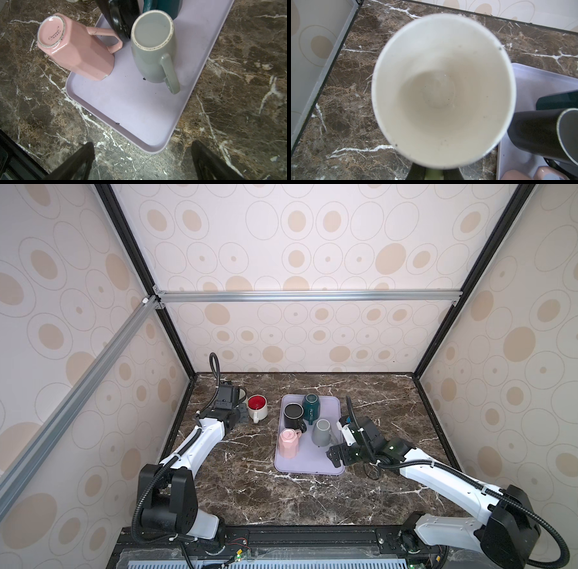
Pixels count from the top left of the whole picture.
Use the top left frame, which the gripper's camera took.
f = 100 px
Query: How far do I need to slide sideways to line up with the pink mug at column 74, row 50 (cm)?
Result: 10.0 cm to the left
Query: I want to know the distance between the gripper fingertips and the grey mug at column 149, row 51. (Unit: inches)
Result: approx. 3.8 in
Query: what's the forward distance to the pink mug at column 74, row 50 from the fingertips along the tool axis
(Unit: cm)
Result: approx. 9.5 cm
